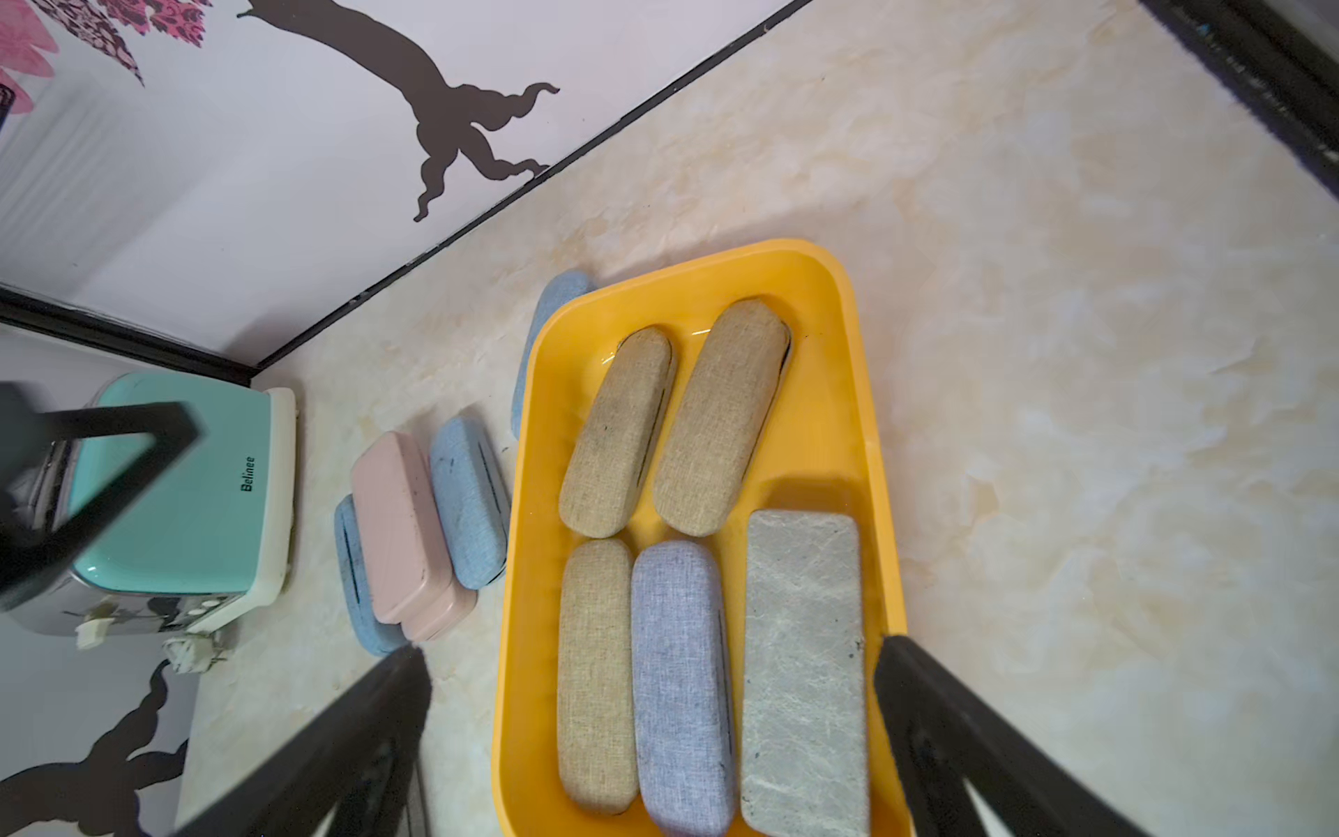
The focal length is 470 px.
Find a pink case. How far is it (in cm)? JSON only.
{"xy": [420, 597], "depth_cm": 39.7}
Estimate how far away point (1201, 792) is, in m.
0.22
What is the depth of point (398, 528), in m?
0.43
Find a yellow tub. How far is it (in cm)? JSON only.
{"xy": [816, 469], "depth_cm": 33.0}
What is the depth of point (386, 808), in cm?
8.2
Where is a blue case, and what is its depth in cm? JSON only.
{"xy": [471, 501], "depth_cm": 43.0}
